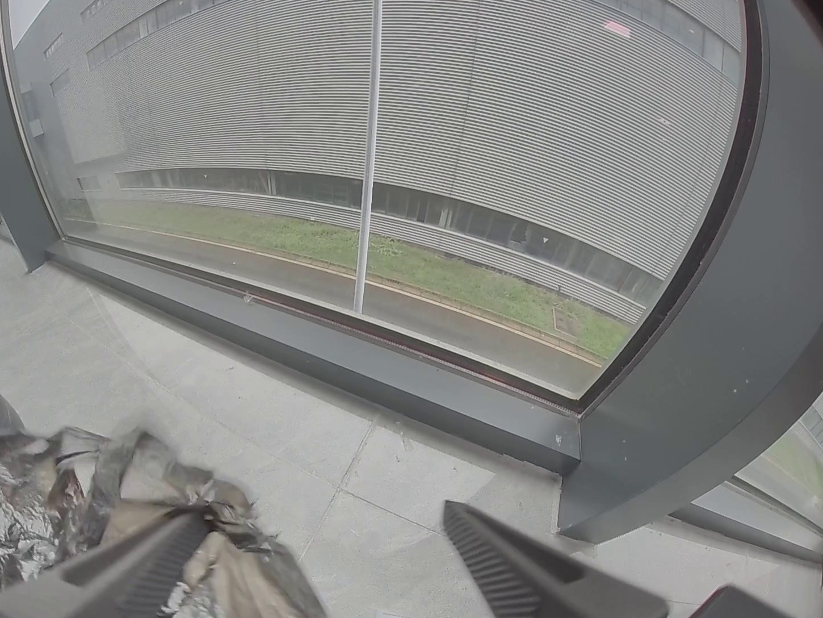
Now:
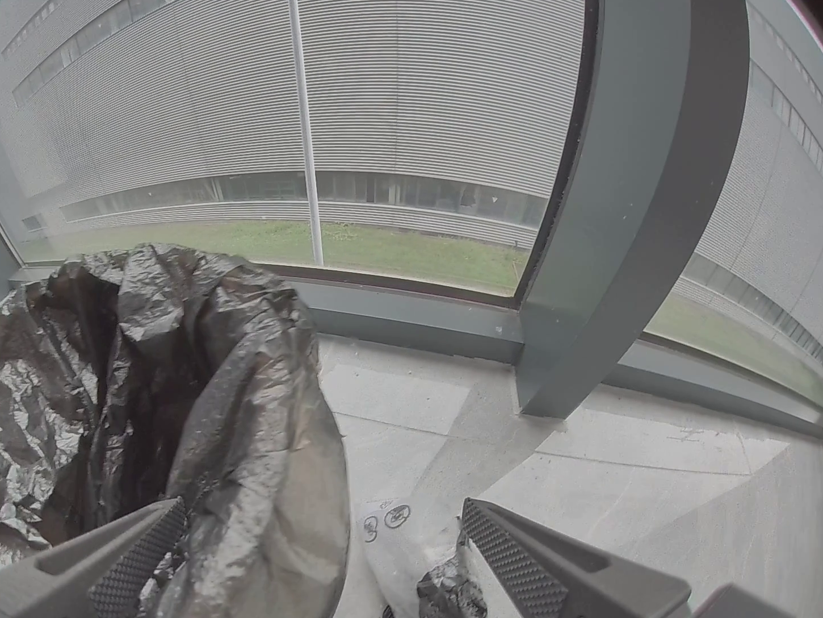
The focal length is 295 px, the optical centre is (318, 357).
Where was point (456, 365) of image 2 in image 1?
[504, 466]
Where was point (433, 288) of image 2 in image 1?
[497, 373]
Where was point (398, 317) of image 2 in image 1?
[455, 406]
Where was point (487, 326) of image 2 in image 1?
[546, 432]
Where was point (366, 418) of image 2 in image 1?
[399, 516]
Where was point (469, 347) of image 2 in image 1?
[522, 450]
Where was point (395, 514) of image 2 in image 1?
out of view
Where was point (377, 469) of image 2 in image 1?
[400, 576]
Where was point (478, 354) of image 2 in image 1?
[529, 458]
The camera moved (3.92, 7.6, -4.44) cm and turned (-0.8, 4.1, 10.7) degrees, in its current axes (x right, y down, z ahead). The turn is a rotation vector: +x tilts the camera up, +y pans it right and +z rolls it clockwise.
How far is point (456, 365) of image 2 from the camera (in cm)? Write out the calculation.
Match in image 1: (504, 466)
Lens distortion: too large to triangulate
Estimated depth ≈ 37.6 cm
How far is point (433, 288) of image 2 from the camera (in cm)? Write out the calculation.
Match in image 1: (497, 373)
Lens distortion: too large to triangulate
Estimated depth ≈ 41.3 cm
